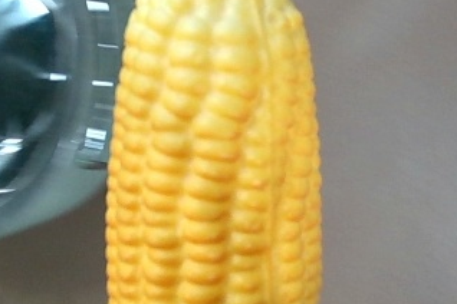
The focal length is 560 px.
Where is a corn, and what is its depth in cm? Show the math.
Location: (211, 217)
Endpoints: (111, 153), (318, 153)
Apparent size = 318 - 111 = 207 px
Actual size: about 4.0 cm
Depth = focal length * actual size / apparent size = 560 * 4.0 / 207 = 10.8 cm
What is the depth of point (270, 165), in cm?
10.2
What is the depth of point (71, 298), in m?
0.45
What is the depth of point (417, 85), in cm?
41.3
